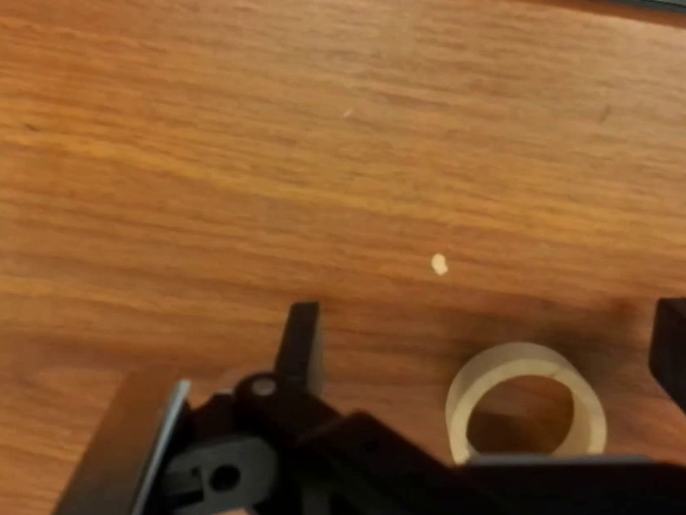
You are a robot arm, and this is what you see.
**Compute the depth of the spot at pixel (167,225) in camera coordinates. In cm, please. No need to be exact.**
Approximately 17 cm

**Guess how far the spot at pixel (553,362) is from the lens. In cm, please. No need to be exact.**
Approximately 16 cm

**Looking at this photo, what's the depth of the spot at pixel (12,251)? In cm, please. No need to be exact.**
Approximately 18 cm

